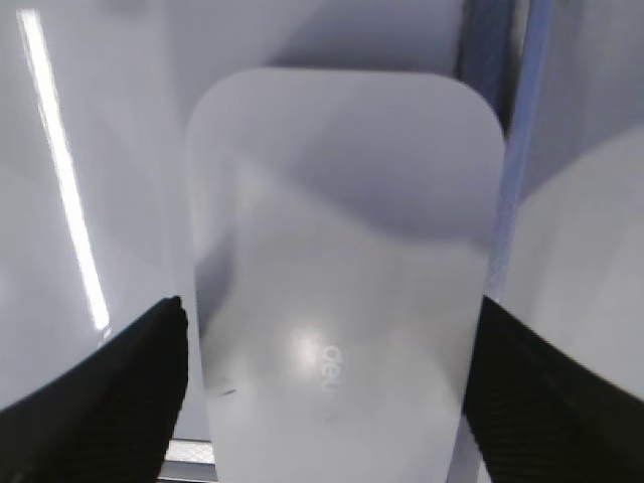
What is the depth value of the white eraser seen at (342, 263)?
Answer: Relative to the camera, the white eraser seen at (342, 263) sits at a depth of 0.103 m.
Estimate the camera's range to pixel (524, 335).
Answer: The depth at pixel (524, 335) is 0.096 m.
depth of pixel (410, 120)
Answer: The estimated depth of pixel (410, 120) from the camera is 0.088 m.
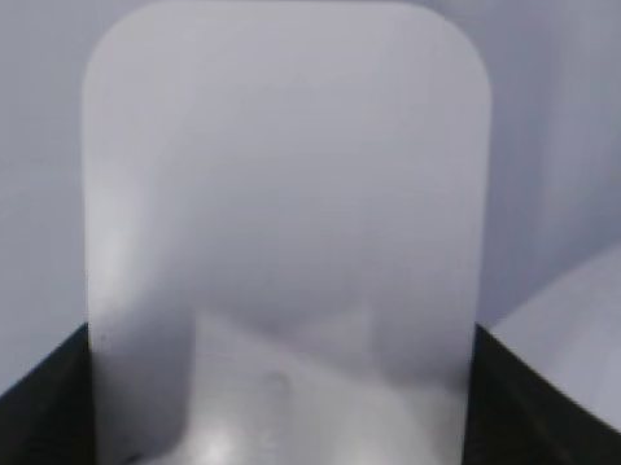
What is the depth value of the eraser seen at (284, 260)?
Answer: Relative to the camera, the eraser seen at (284, 260) sits at a depth of 0.095 m.
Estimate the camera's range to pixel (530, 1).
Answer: The depth at pixel (530, 1) is 0.121 m.
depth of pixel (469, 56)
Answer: The estimated depth of pixel (469, 56) from the camera is 0.089 m.
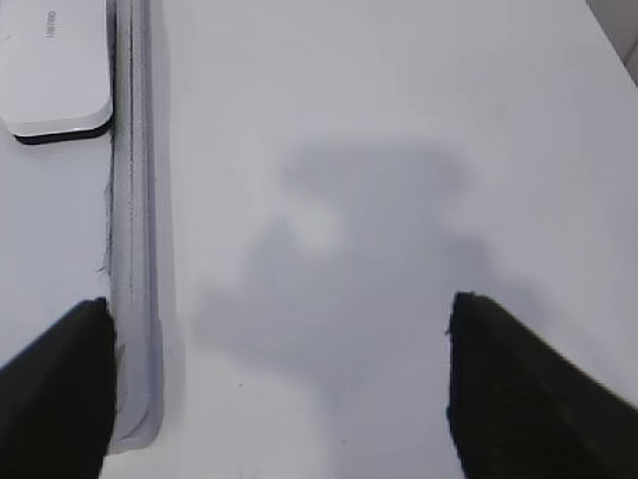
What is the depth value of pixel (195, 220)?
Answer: Relative to the camera, pixel (195, 220) sits at a depth of 0.358 m.
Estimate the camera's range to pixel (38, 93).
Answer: The depth at pixel (38, 93) is 0.362 m.
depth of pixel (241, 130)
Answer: The estimated depth of pixel (241, 130) from the camera is 0.394 m.
